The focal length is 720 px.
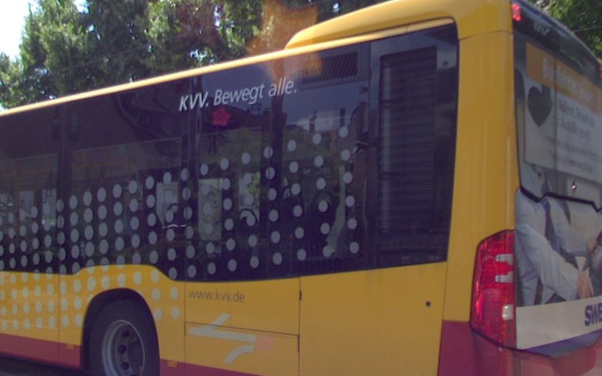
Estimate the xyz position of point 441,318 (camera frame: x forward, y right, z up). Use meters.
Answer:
(4.25, 0.82, -0.74)

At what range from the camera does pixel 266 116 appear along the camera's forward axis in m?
5.20

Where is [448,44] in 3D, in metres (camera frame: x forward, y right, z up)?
(4.28, 0.85, 0.80)

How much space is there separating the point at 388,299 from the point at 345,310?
13.1 inches

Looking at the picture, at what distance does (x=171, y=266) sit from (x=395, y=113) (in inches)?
85.8

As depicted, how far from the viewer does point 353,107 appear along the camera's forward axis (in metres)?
4.97

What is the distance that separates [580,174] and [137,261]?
3.44 metres

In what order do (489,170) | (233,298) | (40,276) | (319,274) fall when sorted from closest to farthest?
(489,170), (319,274), (233,298), (40,276)

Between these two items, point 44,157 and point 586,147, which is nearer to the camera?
point 586,147

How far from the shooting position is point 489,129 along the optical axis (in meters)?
4.23

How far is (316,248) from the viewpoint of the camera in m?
5.72

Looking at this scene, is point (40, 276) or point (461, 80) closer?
point (461, 80)

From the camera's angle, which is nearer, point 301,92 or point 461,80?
point 461,80

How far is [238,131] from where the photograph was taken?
18.1ft

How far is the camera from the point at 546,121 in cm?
469

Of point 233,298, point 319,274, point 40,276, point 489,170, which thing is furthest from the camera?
point 40,276

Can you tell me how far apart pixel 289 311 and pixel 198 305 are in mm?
886

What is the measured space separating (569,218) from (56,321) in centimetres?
446

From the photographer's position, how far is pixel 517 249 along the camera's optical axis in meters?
4.25

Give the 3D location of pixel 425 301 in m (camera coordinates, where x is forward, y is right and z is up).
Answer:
(4.34, 0.74, -0.67)

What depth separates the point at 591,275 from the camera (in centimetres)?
528

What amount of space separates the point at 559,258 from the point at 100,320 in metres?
3.79

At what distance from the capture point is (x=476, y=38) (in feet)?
14.2
